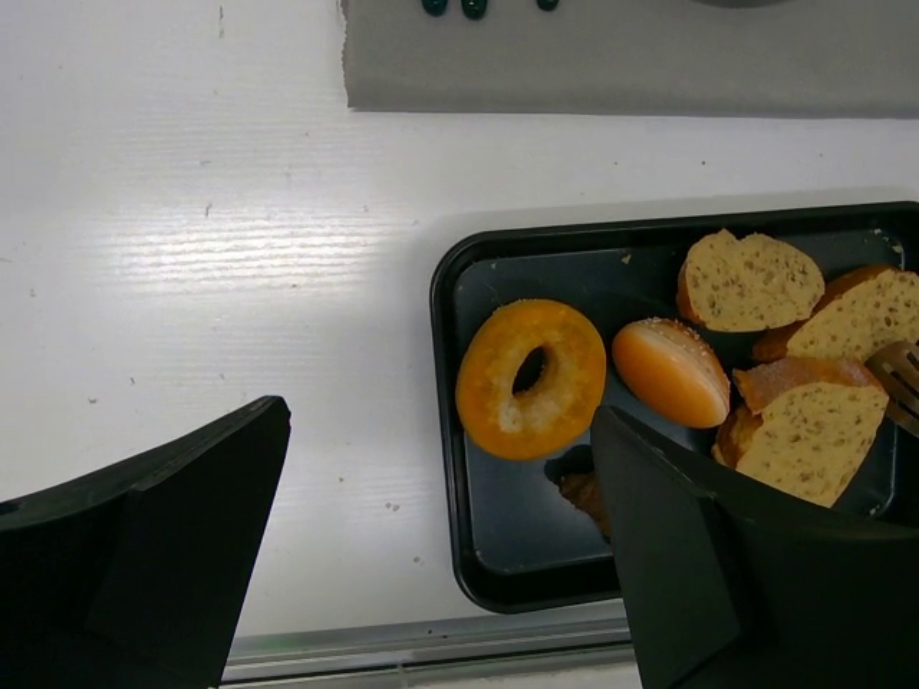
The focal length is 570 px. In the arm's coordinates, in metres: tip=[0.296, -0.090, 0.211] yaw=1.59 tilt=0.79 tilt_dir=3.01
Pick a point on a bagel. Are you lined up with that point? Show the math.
Bagel: pixel (521, 427)
Going straight down, the gripper lands at: (405, 342)
Offset right in the image ≈ 0.066 m
Offset up in the image ≈ -0.046 m
Image right, in the arm's axes = (cos(yaw), sin(yaw)) = (cos(1.59), sin(1.59)) = (-0.019, 1.000)
Image up, in the arm's axes = (-sin(yaw), cos(yaw)) = (-1.000, -0.019)
Move = offset right × image right + offset up × image up = 0.066 × (-0.019, 1.000) + (-0.046) × (-1.000, -0.019) = (0.045, 0.067) m
Target = tip + move = (0.296, -0.090) + (0.045, 0.067) = (0.341, -0.023) m
Distance to move = √(0.045² + 0.067²) = 0.081 m
Lined up (within 0.02 m)? 0.081 ≥ 0.02, so no
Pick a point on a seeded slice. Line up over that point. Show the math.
Seeded slice: pixel (751, 283)
Going straight down, the gripper lands at: (405, 342)
Offset right in the image ≈ 0.208 m
Offset up in the image ≈ 0.037 m
Image right, in the arm's axes = (cos(yaw), sin(yaw)) = (cos(1.59), sin(1.59)) = (-0.019, 1.000)
Image up, in the arm's axes = (-sin(yaw), cos(yaw)) = (-1.000, -0.019)
Move = offset right × image right + offset up × image up = 0.208 × (-0.019, 1.000) + 0.037 × (-1.000, -0.019) = (-0.041, 0.207) m
Target = tip + move = (0.296, -0.090) + (-0.041, 0.207) = (0.255, 0.117) m
Distance to move = √((-0.041)² + 0.207²) = 0.211 m
Lined up already (within 0.02 m)? 0.211 ≥ 0.02, so no
